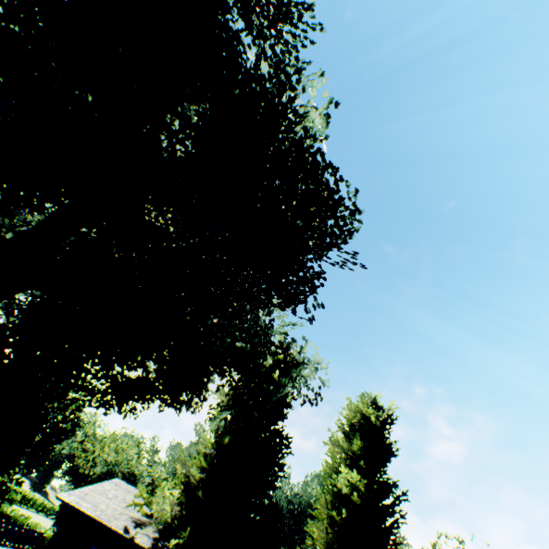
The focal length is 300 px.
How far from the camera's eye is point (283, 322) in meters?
21.4

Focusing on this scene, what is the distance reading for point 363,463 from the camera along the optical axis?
28980mm

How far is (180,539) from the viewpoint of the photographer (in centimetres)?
1519

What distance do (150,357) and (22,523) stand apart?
30.0m

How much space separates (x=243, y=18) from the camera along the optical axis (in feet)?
43.1

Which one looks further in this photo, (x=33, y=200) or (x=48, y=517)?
(x=48, y=517)

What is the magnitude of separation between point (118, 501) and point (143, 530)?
126 inches

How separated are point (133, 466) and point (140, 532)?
258 ft

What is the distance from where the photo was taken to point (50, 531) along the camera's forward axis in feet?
97.6

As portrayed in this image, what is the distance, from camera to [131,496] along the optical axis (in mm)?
18681

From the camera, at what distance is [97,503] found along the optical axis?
52.1 ft

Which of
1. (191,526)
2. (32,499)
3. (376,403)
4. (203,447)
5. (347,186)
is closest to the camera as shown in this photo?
(347,186)

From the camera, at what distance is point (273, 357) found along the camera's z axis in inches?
982

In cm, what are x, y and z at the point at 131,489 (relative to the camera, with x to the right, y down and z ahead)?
(-974, 1475, 1993)

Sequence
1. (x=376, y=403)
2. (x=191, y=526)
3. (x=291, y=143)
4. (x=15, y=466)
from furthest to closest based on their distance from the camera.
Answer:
(x=376, y=403)
(x=191, y=526)
(x=291, y=143)
(x=15, y=466)

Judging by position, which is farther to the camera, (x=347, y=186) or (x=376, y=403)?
(x=376, y=403)

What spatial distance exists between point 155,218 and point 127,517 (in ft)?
61.8

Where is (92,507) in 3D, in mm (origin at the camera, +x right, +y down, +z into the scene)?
(-9496, 12194, 15126)

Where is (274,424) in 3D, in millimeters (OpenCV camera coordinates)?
(54, 11789, 23046)

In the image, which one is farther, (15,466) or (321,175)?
(321,175)

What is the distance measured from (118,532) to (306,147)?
22.4 meters

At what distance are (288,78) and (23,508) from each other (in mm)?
88012

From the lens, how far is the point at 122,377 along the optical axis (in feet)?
63.6
